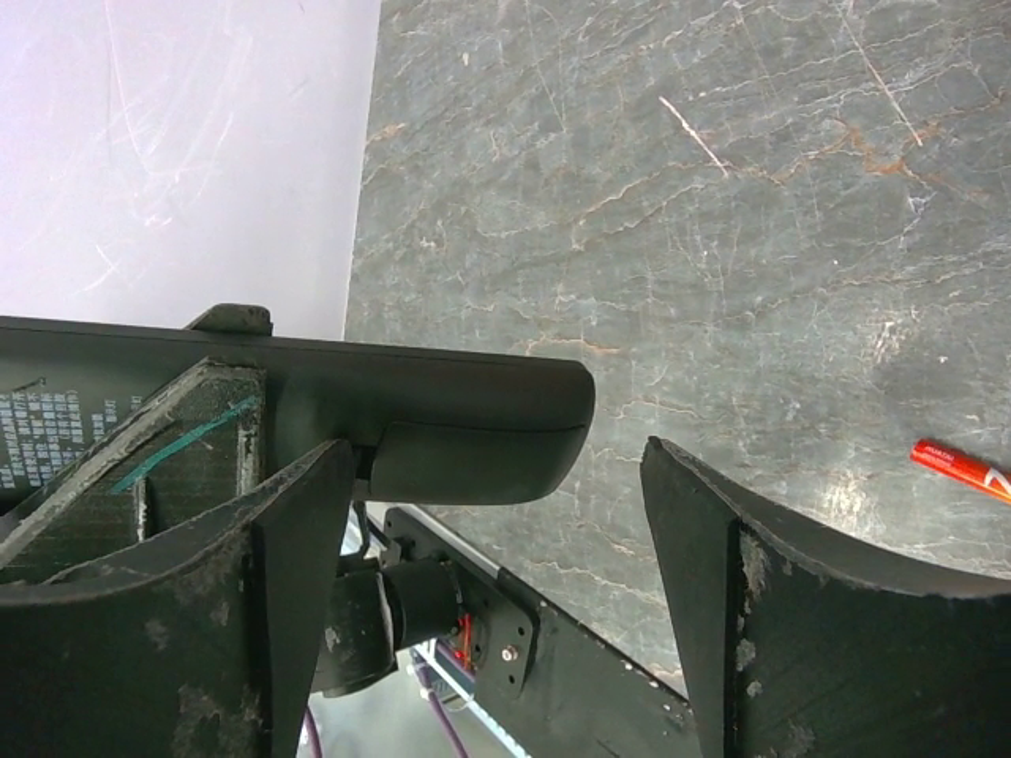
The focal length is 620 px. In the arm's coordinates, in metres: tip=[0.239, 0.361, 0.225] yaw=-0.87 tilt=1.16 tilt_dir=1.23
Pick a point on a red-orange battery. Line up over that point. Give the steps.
Red-orange battery: pixel (928, 454)
Going straight down, the gripper lands at: (556, 449)
Error right in the picture ≈ 0.040 m
Error up in the picture ≈ -0.012 m
Picture right, in the arm's axes = (cos(yaw), sin(yaw)) = (cos(-0.87), sin(-0.87)) = (0.645, -0.764)
Picture up, in the arm's axes = (-sin(yaw), cos(yaw)) = (0.764, 0.645)
Move = error right · picture right + error up · picture up = 0.040 · (0.645, -0.764) + (-0.012) · (0.764, 0.645) = (0.017, -0.038) m
Target = tip + move = (0.239, 0.361) + (0.017, -0.038) = (0.256, 0.323) m
Length of the move = √(0.017² + (-0.038)²) = 0.042 m
Lined up before moving (within 0.02 m)? 0.042 ≥ 0.02, so no
